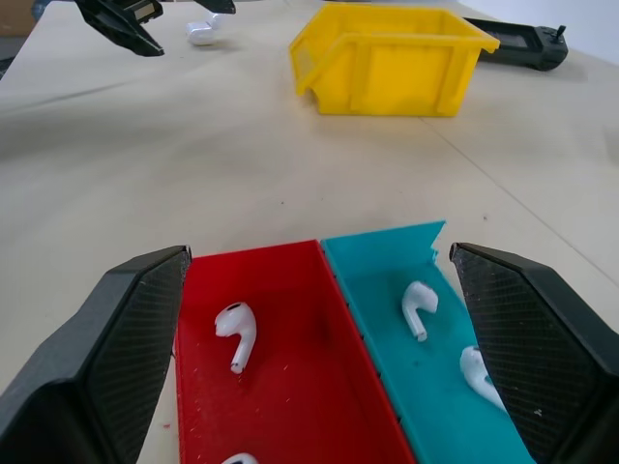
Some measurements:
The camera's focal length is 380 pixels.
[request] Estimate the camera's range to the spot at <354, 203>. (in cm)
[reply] 28.2 centimetres.
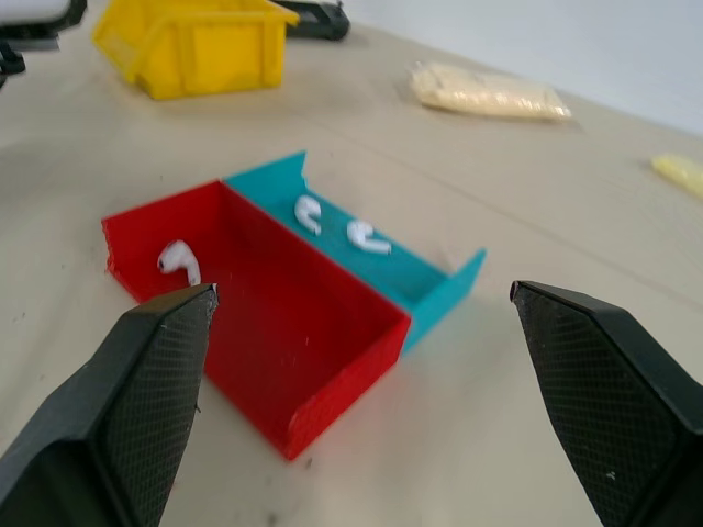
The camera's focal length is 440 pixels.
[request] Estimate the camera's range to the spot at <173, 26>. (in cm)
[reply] 39.3 centimetres.
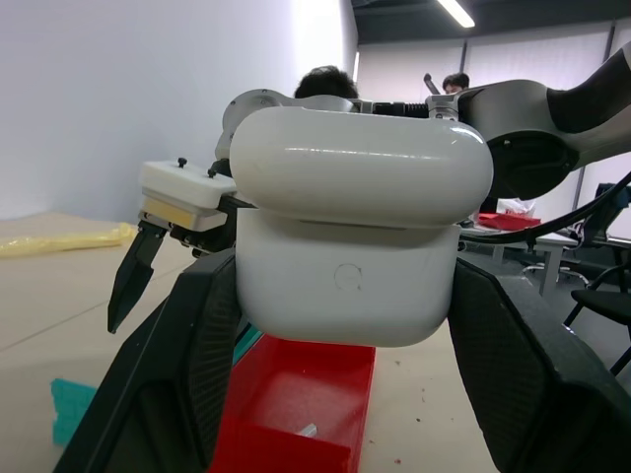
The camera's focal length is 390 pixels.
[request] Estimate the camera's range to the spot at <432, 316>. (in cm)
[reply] 8.5 centimetres.
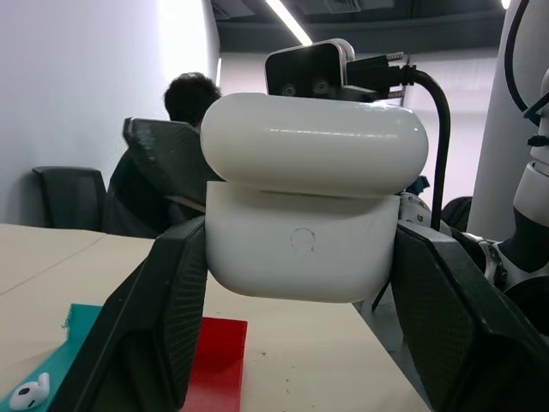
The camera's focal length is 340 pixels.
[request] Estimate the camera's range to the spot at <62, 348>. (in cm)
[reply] 27.1 centimetres.
